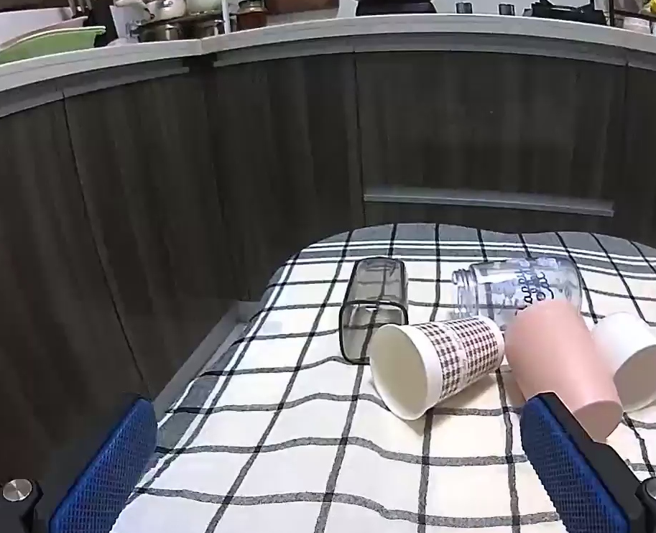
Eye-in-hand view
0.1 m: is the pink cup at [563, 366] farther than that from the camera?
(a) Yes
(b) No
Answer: a
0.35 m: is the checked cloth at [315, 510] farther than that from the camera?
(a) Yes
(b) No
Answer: b
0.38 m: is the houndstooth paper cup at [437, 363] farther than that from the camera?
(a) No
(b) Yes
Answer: a
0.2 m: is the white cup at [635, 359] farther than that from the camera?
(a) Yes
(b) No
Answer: a
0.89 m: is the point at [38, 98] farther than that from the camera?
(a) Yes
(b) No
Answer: b
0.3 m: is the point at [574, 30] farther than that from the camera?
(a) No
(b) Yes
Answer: b
